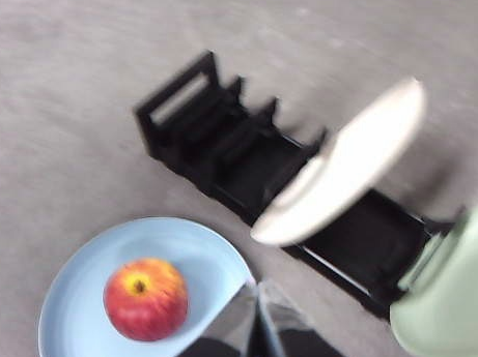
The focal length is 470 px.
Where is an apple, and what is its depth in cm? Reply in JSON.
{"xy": [144, 298], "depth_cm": 39.1}
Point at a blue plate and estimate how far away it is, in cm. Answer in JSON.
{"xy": [82, 350], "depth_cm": 43.1}
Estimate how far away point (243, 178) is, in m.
0.525
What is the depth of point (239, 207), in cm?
49.5
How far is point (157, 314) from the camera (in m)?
0.390
